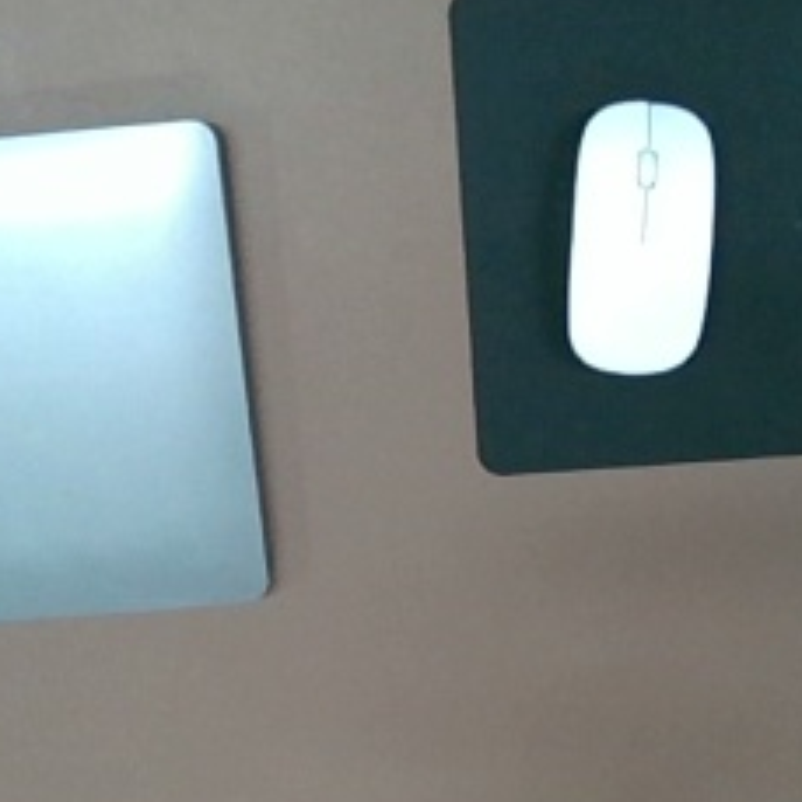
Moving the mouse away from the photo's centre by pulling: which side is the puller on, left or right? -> Right.
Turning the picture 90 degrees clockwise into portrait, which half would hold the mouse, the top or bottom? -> Bottom.
